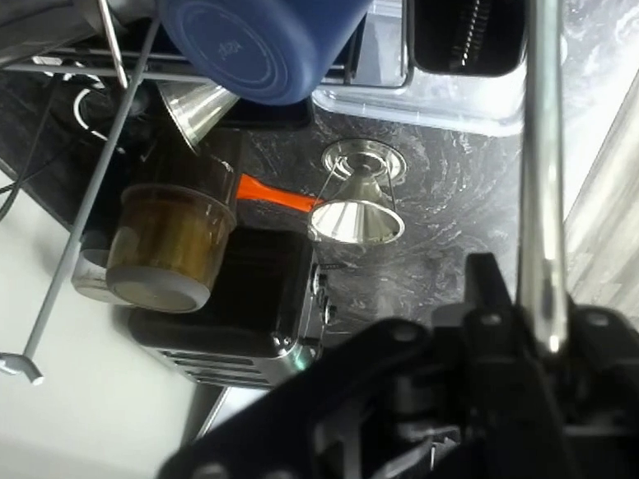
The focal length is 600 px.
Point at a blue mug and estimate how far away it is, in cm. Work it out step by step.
Position in the image: (264, 14)
Endpoints: (159, 13), (364, 13)
Size in the image = 364 - 159 = 205 px
Real size ≈ 9.8 cm
Depth = focal length × real size / size in the image = 600 × 9.8 / 205 = 28.7 cm
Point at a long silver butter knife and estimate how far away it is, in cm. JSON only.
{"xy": [544, 129], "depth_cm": 14.5}
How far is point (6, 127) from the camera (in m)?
0.607
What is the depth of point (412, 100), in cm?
60.1
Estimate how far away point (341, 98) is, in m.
0.616
